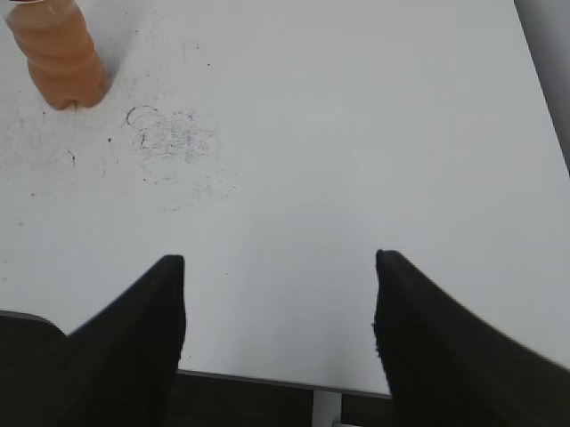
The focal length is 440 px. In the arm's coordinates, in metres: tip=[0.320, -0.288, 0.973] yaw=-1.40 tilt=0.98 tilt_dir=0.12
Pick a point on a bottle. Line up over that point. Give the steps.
Bottle: at (66, 68)
Going straight down, the gripper lands at: (256, 395)
Gap right in the picture ≈ -0.164 m
Gap up in the picture ≈ 0.247 m
Picture right, in the arm's axes = (cos(yaw), sin(yaw)) = (cos(-1.40), sin(-1.40)) = (0.170, -0.985)
Picture up, in the arm's axes = (-sin(yaw), cos(yaw)) = (0.985, 0.170)
Move = gap right · picture right + gap up · picture up = -0.164 · (0.170, -0.985) + 0.247 · (0.985, 0.170) = (0.215, 0.204) m
Target = tip + move = (0.320, -0.288) + (0.215, 0.204) = (0.535, -0.084) m
Length of the move = √(0.215² + 0.204²) = 0.296 m
Lined up already (within 0.02 m)? 0.296 ≥ 0.02, so no
